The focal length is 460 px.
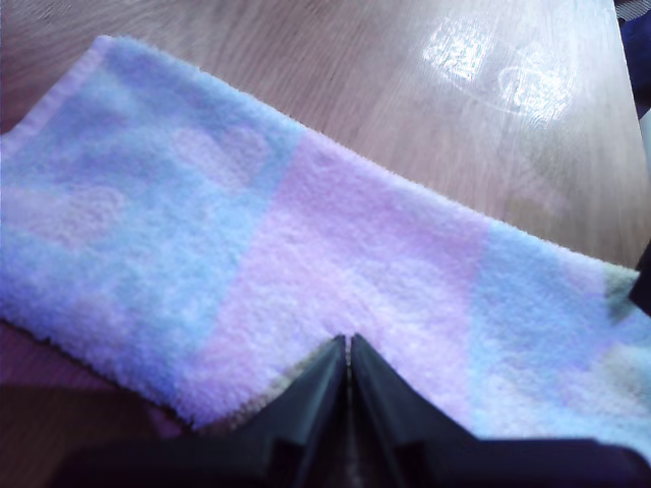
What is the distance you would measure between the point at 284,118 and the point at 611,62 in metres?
0.348

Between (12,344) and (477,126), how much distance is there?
235 mm

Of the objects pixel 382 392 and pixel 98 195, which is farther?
pixel 98 195

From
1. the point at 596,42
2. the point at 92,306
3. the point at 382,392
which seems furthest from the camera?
the point at 596,42

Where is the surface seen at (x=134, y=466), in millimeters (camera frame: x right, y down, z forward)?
(-23, 26, 55)

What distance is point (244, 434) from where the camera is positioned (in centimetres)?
8.0

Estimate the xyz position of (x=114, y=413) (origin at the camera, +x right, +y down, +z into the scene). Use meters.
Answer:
(-0.056, 0.042, 0.119)

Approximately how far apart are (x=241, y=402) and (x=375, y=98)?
18.1 centimetres

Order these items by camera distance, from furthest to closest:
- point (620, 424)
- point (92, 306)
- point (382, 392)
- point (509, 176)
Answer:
point (509, 176) → point (620, 424) → point (92, 306) → point (382, 392)

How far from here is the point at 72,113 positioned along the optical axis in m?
0.151

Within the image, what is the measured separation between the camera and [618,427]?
14.8cm

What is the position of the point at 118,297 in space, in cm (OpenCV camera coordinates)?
(-5.8, 1.3, 12.4)

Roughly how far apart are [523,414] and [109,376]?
120mm

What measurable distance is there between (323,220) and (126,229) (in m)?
0.062

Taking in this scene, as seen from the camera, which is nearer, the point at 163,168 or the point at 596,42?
the point at 163,168

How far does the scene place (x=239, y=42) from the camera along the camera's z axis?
0.237 m

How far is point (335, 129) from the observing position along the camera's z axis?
220mm

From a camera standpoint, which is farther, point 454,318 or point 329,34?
point 329,34

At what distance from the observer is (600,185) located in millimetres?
266

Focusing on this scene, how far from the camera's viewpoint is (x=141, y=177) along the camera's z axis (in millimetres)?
147

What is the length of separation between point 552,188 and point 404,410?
0.660 feet

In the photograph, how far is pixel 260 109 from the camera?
0.565 ft

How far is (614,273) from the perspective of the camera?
174 mm
